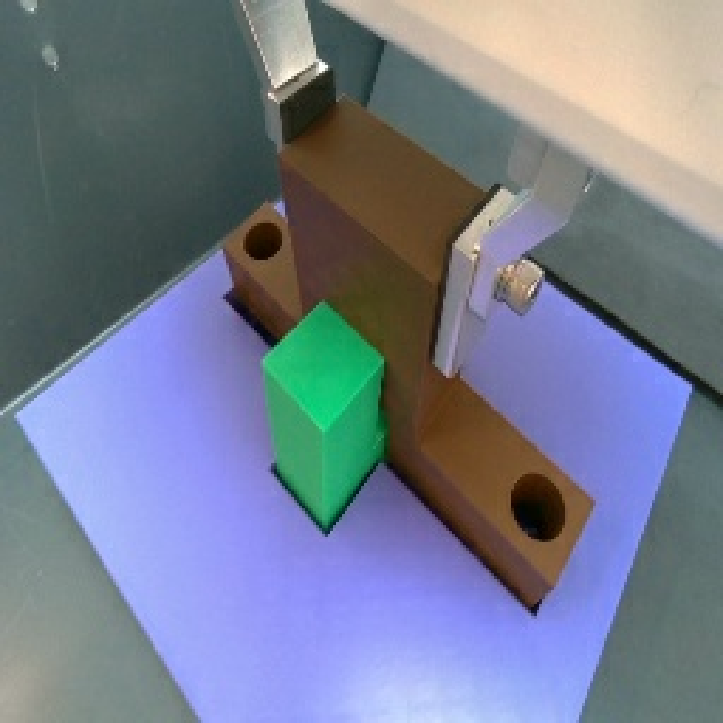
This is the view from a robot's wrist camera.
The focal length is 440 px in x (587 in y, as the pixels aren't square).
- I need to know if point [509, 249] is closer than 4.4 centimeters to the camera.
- No
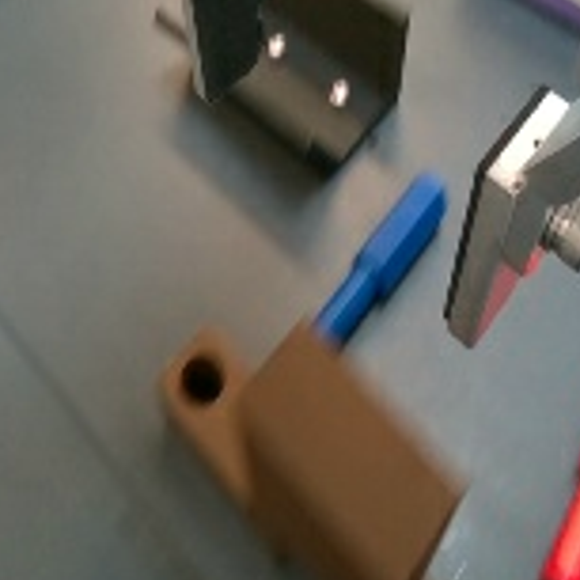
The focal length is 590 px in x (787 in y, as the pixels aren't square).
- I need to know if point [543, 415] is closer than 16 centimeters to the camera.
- No
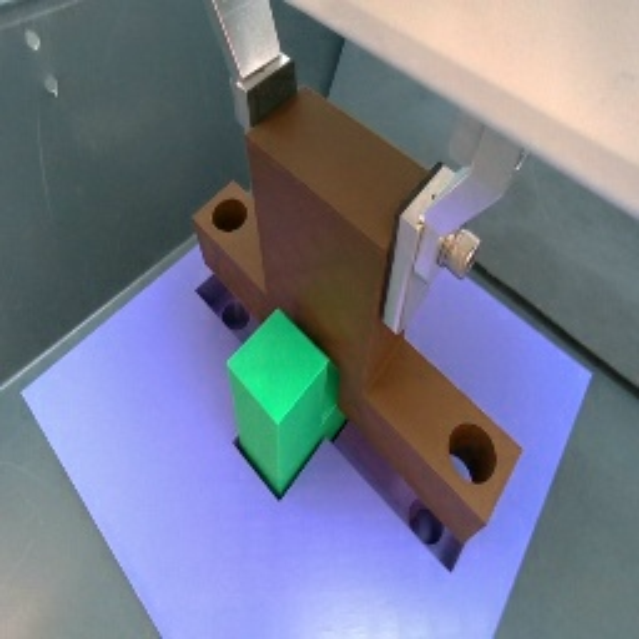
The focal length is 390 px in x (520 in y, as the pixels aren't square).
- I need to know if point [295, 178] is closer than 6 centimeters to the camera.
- No
